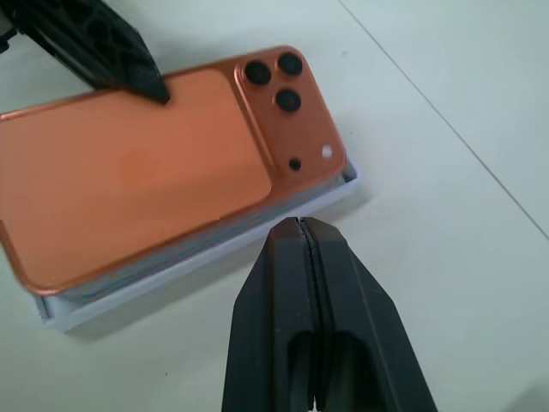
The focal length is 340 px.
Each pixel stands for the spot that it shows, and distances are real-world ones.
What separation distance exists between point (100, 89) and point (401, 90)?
224 millimetres

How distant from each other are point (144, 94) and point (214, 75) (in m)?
0.037

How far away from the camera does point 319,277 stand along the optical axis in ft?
0.222

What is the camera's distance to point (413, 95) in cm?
27.1

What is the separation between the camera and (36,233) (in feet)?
0.415

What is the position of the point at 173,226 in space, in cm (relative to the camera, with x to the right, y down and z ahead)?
(-4.0, 0.8, 14.1)

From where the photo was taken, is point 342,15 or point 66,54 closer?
point 66,54

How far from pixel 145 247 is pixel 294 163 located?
8.0 cm

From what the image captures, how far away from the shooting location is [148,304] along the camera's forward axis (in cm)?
16.7

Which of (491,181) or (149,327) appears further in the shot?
(491,181)

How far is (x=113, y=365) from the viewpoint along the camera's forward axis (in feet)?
0.499

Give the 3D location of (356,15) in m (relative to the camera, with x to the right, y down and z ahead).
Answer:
(0.080, -0.177, 0.311)

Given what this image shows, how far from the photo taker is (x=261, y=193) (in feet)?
0.515

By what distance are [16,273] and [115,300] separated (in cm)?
4.6

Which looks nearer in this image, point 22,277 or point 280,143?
point 22,277

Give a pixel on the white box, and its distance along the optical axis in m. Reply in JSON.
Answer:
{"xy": [207, 254], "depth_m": 0.174}

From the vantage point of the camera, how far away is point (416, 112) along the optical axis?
0.263 m

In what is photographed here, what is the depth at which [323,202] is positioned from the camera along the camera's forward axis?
203 mm
